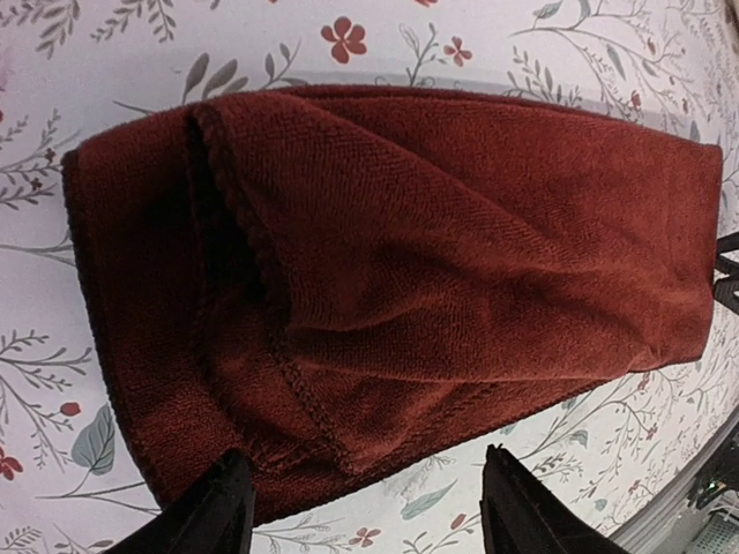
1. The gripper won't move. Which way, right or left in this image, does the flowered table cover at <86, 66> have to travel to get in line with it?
Right.
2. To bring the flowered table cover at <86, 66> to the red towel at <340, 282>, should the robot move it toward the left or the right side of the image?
Right.
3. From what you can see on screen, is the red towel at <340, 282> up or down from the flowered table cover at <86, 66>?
Down.
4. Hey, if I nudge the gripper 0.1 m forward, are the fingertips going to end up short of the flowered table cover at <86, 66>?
No.
